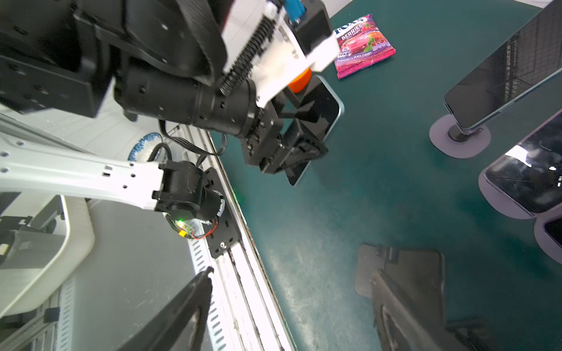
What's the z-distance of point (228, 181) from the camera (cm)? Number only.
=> 47.6
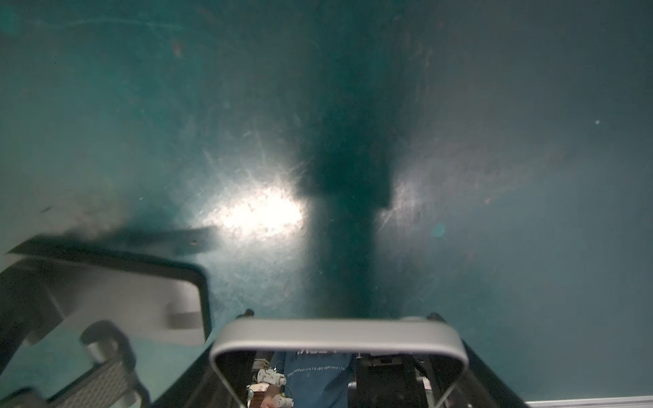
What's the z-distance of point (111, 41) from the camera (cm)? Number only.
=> 9.3
